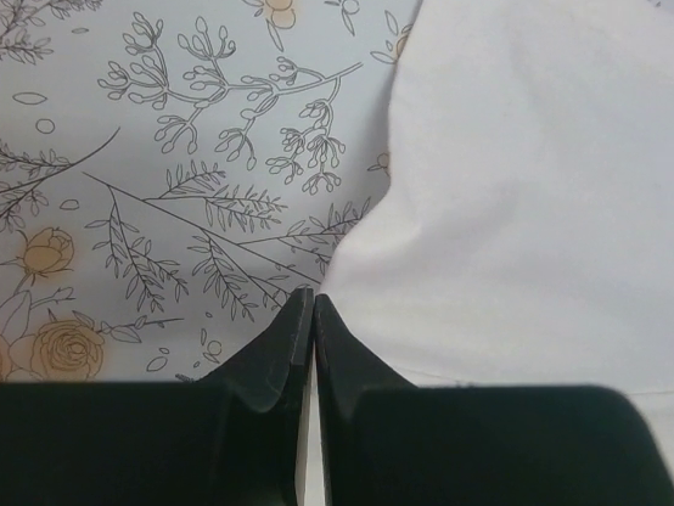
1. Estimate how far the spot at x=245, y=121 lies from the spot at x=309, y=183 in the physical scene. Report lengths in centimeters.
3.5 cm
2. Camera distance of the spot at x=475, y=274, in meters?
Around 0.205 m.
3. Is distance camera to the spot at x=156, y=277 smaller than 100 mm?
No
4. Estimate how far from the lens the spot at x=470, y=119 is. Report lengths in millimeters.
About 204 mm from the camera.
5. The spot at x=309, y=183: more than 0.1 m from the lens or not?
Yes
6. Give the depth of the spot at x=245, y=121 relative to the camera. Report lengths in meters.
Maybe 0.187 m.
